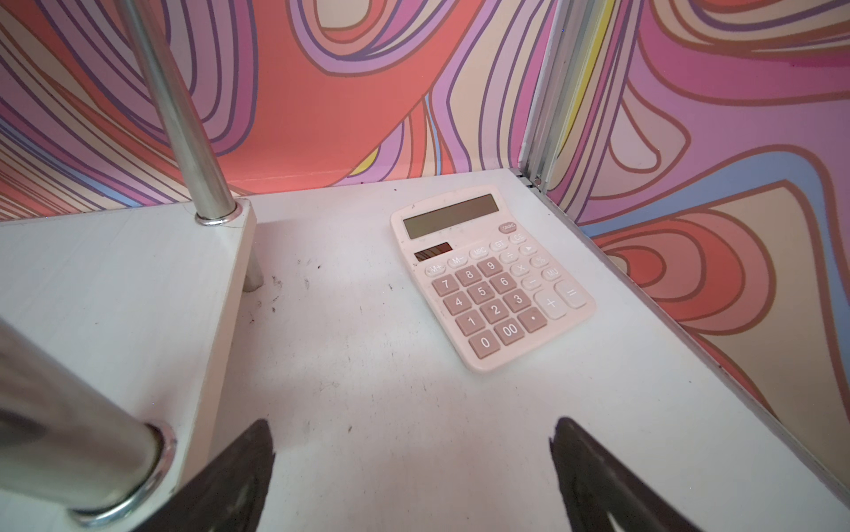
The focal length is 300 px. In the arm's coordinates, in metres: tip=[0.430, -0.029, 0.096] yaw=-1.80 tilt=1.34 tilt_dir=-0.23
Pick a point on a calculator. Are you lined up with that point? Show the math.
Calculator: at (506, 300)
Going straight down, the gripper lands at: (407, 515)
Offset right in the image ~ 0.075 m
Offset up in the image ~ 0.124 m
Image right, in the arm's axes = (cos(yaw), sin(yaw)) = (cos(-1.80), sin(-1.80)) = (-0.227, -0.974)
Image up, in the arm's axes = (-sin(yaw), cos(yaw)) = (0.974, -0.227)
Move = offset right * image right + offset up * image up = 0.075 * (-0.227, -0.974) + 0.124 * (0.974, -0.227) = (0.104, -0.101) m
Goal = tip + move = (0.430, -0.029) + (0.104, -0.101) = (0.534, -0.130) m
Distance to move = sqrt(0.104**2 + (-0.101)**2) = 0.145 m
Lined up (within 0.02 m)? 0.145 >= 0.02, so no
